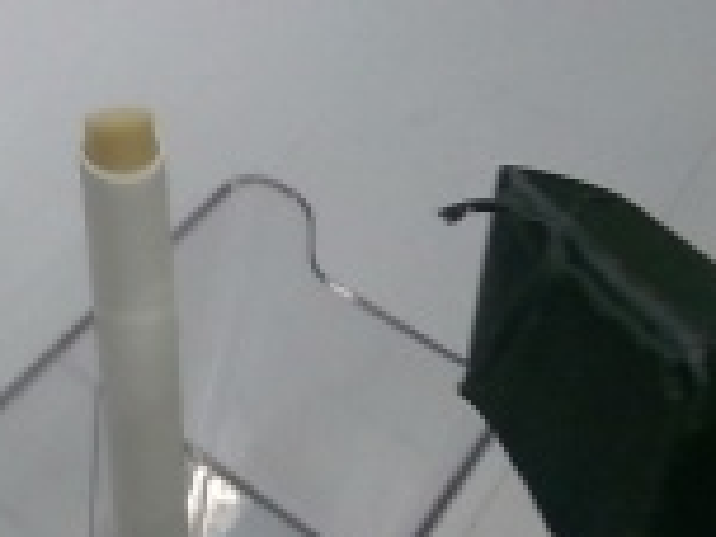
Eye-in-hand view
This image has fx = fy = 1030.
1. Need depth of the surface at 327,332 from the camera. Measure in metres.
0.20 metres or so.
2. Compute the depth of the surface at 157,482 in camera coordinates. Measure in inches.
Roughly 6 inches from the viewpoint.
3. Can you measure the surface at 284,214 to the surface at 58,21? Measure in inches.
~8 inches
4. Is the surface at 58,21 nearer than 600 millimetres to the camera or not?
Yep
